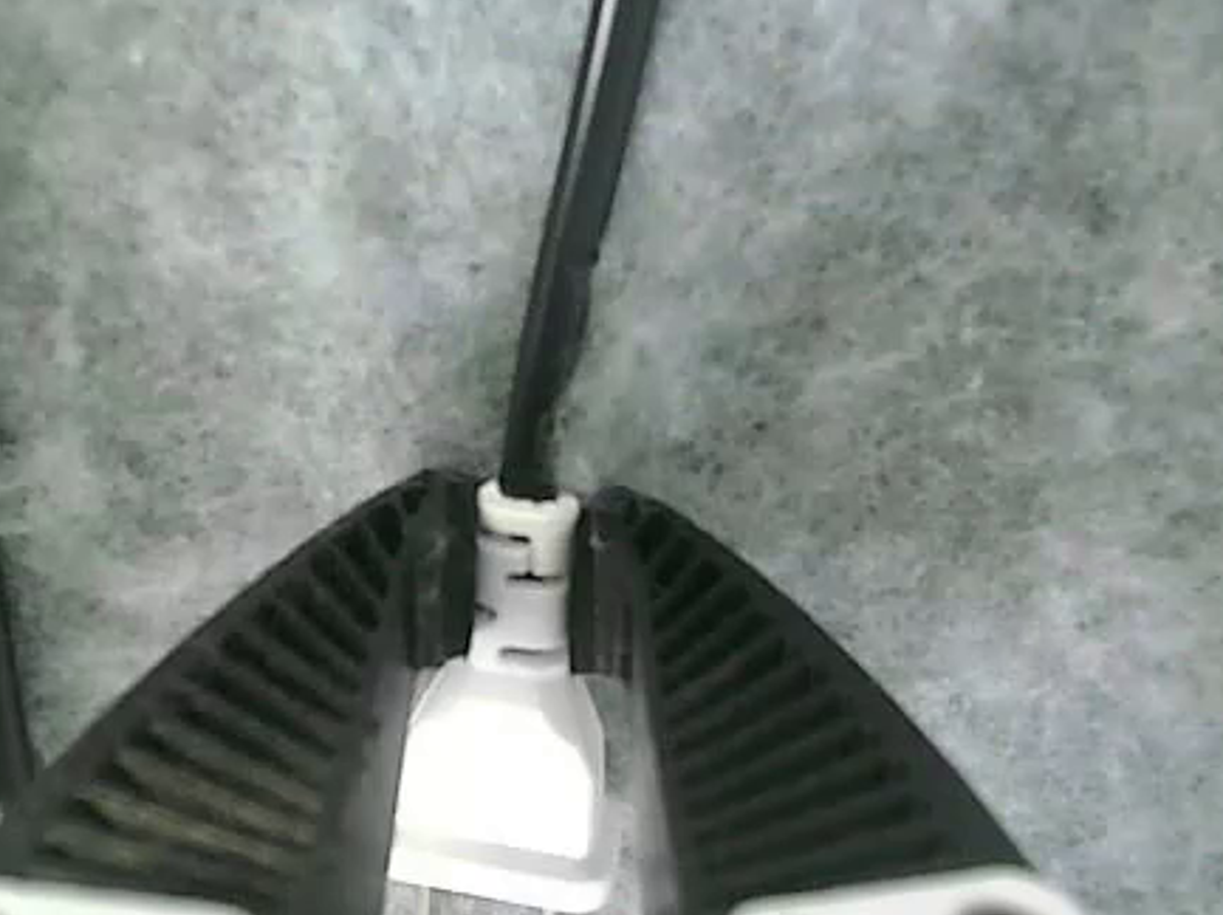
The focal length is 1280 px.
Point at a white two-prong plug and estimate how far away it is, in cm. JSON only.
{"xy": [504, 778], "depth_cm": 12.3}
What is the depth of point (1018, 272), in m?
0.117
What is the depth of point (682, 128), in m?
0.113
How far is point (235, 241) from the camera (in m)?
0.117
